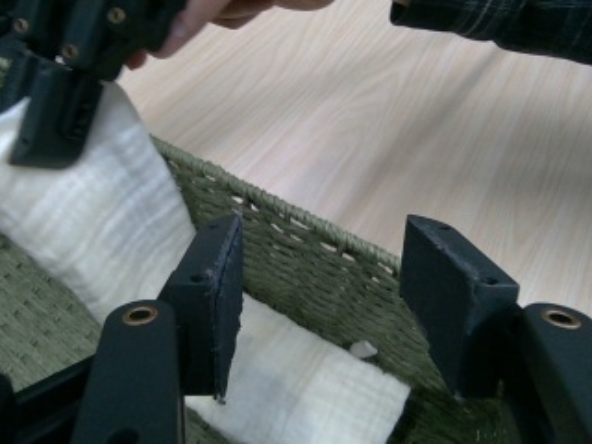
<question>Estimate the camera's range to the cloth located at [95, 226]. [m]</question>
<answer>about 0.178 m</answer>
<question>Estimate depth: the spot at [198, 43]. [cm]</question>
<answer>about 45.3 cm</answer>
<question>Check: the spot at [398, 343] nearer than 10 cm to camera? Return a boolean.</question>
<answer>false</answer>
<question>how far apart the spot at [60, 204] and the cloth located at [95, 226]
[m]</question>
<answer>about 0.018 m</answer>
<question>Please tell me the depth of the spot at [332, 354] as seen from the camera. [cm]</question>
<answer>about 24.8 cm</answer>
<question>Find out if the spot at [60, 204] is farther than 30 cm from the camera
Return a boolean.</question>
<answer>false</answer>
